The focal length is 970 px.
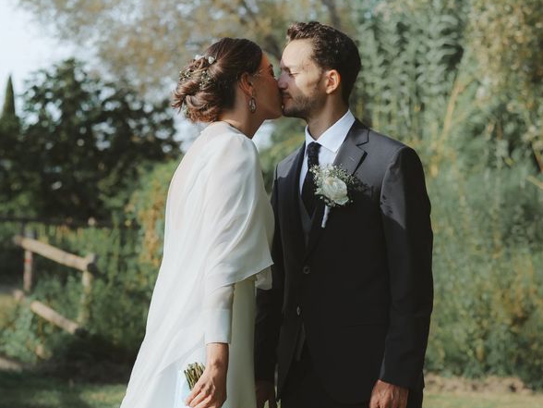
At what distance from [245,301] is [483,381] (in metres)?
6.05

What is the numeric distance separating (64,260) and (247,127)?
254 inches

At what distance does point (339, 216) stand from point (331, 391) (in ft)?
1.88

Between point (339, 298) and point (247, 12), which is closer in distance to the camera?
point (339, 298)

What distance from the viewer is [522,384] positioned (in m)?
8.53

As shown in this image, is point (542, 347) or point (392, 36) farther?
point (392, 36)

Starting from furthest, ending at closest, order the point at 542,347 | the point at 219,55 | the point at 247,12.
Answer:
the point at 247,12 > the point at 542,347 > the point at 219,55

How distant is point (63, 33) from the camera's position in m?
17.5

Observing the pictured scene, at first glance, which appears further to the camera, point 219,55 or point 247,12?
point 247,12

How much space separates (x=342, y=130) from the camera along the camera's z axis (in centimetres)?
336

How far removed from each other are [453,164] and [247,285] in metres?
8.03

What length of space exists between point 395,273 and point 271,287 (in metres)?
0.41

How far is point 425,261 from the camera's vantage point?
10.1 ft

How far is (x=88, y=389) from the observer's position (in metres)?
7.86

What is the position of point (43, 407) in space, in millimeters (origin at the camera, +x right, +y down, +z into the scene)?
(-1669, 1489, 7112)

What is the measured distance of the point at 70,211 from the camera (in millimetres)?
14963

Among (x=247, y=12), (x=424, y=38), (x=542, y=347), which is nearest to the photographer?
(x=542, y=347)

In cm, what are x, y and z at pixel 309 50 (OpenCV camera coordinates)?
(13, -52, 332)

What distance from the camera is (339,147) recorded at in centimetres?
334

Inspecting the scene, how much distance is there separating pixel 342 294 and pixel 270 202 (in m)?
0.41

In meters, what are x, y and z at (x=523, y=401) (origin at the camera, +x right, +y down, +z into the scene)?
(2.08, 1.64, 8.05)

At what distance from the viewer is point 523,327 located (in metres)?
8.68

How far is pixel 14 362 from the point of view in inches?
355
